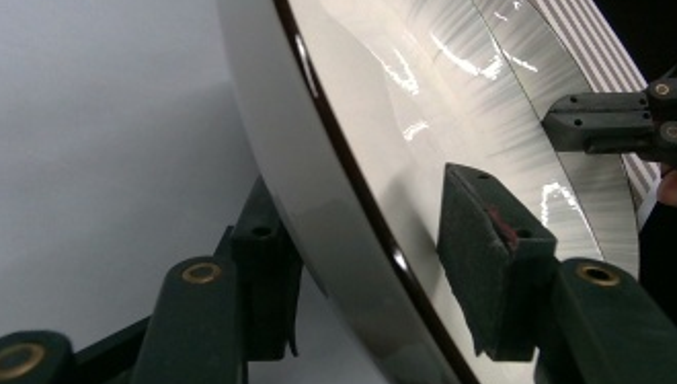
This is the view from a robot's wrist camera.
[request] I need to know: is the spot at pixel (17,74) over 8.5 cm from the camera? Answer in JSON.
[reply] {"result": true}
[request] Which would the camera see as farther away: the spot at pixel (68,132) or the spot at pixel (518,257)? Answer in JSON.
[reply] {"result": "spot at pixel (68,132)"}
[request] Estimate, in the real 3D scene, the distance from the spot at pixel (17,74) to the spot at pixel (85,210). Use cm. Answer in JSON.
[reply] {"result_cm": 4.2}
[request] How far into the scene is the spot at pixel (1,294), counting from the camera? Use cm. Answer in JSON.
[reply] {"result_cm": 10.0}
